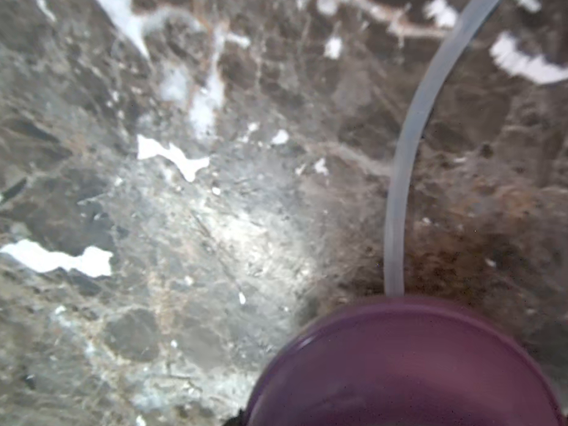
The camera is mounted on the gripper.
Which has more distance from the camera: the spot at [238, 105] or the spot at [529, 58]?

the spot at [238, 105]

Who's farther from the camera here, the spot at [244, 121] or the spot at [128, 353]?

the spot at [128, 353]

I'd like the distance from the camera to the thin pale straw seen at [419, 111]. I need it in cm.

9.6 cm

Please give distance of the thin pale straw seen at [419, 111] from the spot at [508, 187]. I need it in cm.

2.9 cm

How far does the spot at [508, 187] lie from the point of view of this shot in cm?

9.3 cm

